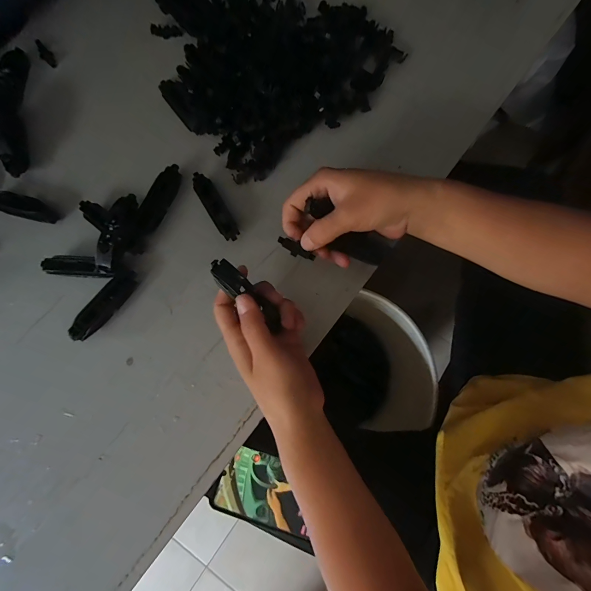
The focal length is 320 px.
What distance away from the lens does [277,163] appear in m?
0.346

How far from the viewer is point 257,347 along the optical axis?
0.766 ft

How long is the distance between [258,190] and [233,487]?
353mm

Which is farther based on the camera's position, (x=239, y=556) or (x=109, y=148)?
(x=239, y=556)

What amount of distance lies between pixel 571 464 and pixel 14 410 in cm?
47.2

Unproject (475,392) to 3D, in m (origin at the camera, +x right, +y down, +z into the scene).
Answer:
(0.246, 0.132, 0.432)

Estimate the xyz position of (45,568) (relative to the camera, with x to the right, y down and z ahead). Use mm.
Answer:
(-222, 242, 280)

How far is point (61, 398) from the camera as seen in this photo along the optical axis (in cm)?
30.3

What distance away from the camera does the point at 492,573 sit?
24.6 cm

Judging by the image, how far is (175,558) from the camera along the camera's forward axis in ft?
2.485

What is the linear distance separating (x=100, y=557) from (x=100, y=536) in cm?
1.7

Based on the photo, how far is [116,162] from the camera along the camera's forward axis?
35.2cm

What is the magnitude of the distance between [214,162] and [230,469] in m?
0.361

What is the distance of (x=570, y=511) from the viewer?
21.8cm

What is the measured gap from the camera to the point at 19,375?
30.5 cm

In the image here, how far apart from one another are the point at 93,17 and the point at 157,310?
14.94 inches

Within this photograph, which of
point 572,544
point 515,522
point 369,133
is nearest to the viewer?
point 572,544

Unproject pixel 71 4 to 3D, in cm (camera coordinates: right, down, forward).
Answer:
(-27.4, -35.6, 38.6)

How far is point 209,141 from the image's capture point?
347mm

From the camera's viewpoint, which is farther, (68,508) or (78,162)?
(78,162)

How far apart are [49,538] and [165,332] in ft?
0.678

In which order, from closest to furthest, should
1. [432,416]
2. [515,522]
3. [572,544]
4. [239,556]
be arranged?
[572,544] → [515,522] → [432,416] → [239,556]

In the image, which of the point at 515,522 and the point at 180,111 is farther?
the point at 180,111
